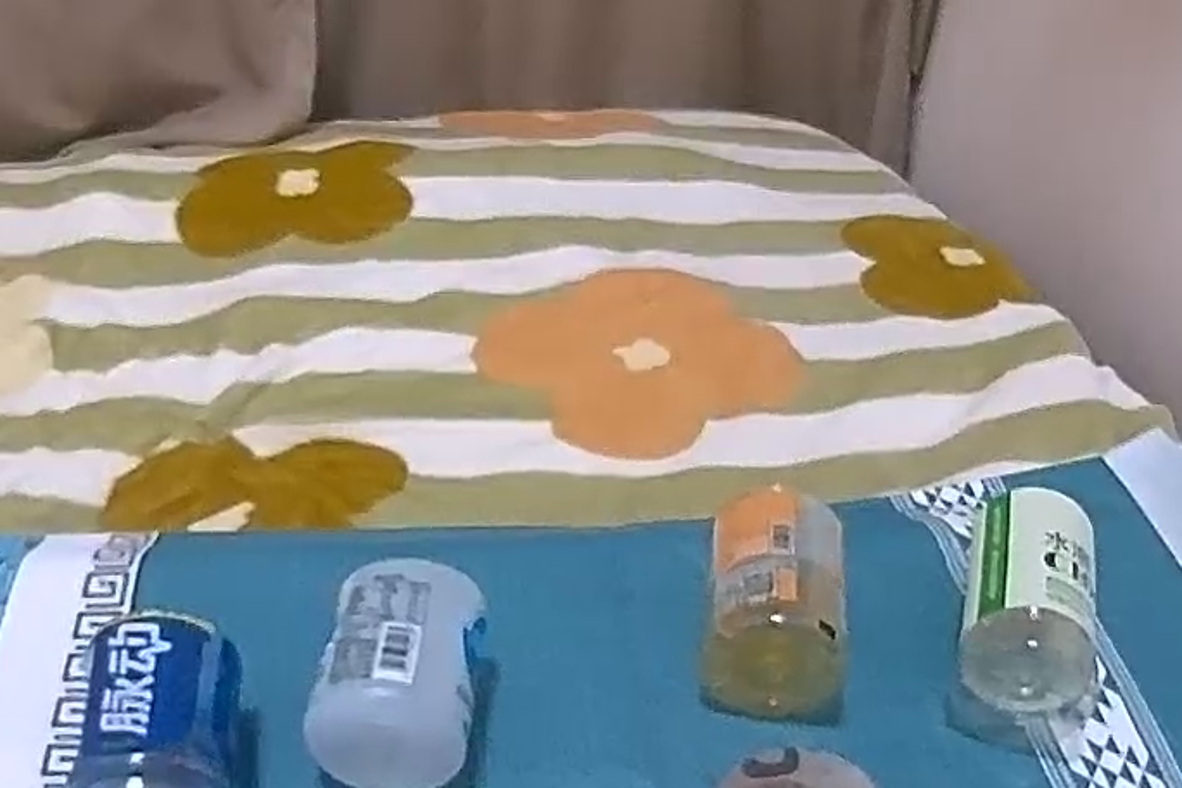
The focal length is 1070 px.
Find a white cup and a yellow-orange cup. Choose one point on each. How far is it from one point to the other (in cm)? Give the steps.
White cup: at (398, 676), depth ≈ 36.6 cm
Yellow-orange cup: at (773, 598), depth ≈ 39.5 cm
Difference in the image plane ≈ 14.2 cm
Depth difference = 39.5 - 36.6 = 2.9 cm
Total distance = √(difference in the image plane² + depth difference²) = √(14.2² + 2.9²) = 14.5 cm
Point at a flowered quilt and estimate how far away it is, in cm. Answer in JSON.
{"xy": [313, 332], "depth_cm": 95.7}
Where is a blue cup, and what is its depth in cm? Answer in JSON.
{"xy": [159, 752], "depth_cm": 33.8}
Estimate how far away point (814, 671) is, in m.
0.400
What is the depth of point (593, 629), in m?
0.460
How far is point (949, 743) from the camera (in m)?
0.410
